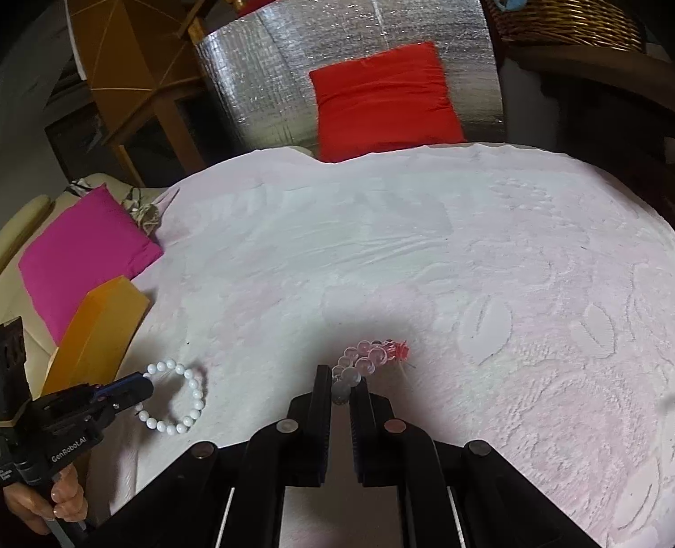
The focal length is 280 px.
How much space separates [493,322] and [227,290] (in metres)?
0.285

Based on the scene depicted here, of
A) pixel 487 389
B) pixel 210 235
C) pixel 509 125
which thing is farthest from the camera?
pixel 509 125

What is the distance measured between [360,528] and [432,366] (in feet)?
0.376

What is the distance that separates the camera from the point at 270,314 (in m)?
0.258

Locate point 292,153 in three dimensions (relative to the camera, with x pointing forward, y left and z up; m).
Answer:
(0.633, 0.111, 0.301)

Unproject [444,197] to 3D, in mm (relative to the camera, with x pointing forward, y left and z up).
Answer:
(330, -138, 102)

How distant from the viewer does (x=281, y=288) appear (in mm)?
281

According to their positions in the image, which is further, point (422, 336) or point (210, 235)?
point (210, 235)

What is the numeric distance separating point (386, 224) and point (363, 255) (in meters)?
0.061

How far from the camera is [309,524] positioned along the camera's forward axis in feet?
0.362

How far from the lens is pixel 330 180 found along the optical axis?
0.503m

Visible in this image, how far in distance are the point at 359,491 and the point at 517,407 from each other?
0.359 ft

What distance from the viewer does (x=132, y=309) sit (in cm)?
32.3

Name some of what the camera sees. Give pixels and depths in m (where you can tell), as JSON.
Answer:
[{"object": "orange box", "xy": [104, 334], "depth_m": 0.270}, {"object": "clear bead bracelet", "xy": [361, 359]}, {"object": "magenta cushion", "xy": [86, 249]}]

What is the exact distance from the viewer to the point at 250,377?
20.9 centimetres

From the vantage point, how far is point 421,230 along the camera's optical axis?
0.935 ft

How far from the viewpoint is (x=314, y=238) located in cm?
34.0

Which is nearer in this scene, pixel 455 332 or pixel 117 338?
pixel 455 332
